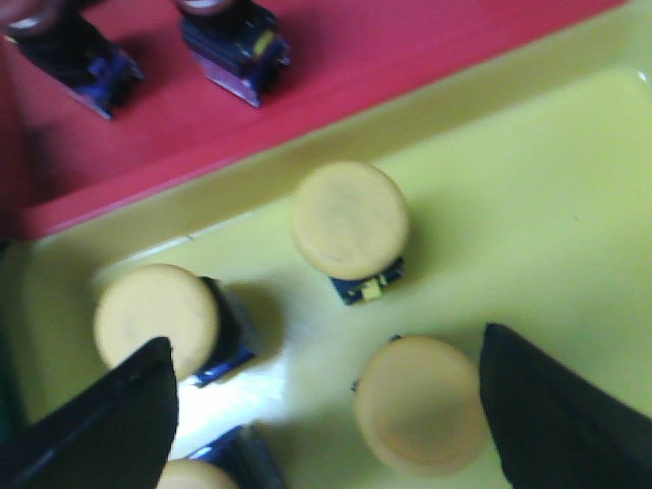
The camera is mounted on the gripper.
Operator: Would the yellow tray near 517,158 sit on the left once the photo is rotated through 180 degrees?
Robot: yes
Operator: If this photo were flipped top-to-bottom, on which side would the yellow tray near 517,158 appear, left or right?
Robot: right
